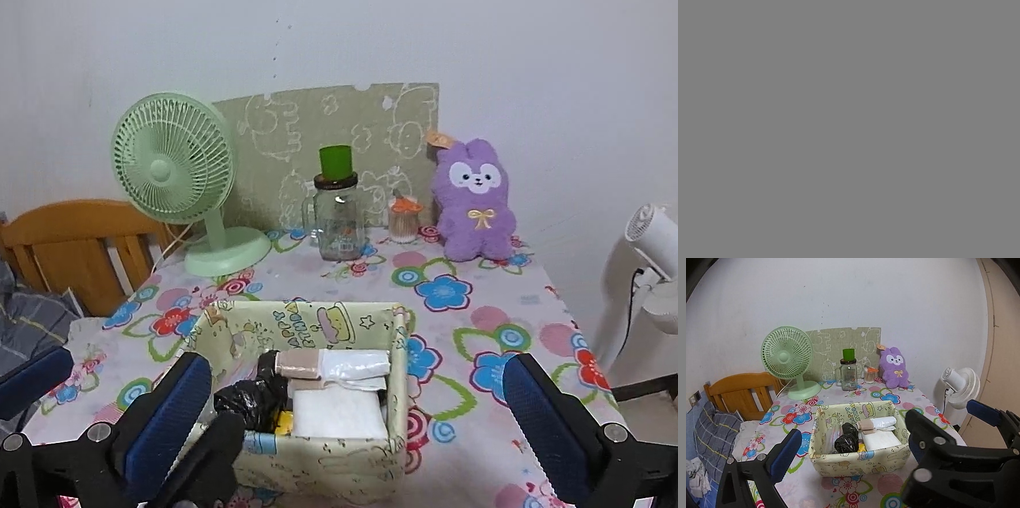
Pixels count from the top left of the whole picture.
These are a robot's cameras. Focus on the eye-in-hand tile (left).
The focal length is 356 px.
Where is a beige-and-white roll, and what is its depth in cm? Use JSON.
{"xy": [336, 365], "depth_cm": 27.5}
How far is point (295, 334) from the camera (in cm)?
34.7
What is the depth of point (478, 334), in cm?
41.8
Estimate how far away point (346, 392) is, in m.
0.267
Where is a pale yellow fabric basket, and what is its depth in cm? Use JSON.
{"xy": [324, 472], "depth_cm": 21.5}
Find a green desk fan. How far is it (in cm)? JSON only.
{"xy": [175, 172], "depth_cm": 46.0}
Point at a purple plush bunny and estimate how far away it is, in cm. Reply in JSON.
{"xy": [475, 201], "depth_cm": 55.8}
